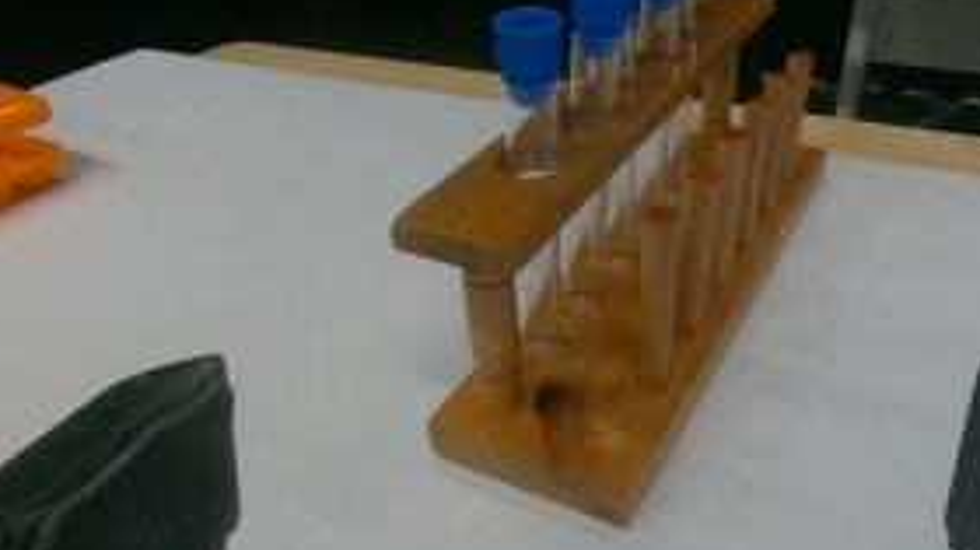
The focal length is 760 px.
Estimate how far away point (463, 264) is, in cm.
18.5
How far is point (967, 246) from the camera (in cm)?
31.2
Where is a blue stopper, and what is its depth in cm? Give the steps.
Pixel: (526, 26)
Edges: (528, 8), (528, 103)
Size in the image = 103 − 8 = 95 px
Physical size ≈ 2.3 cm
Distance from the camera = focal length × physical size ÷ size in the image = 760 × 2.3 ÷ 95 = 18.4 cm
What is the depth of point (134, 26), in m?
1.301
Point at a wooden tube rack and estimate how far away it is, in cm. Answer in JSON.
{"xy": [561, 425], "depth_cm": 22.8}
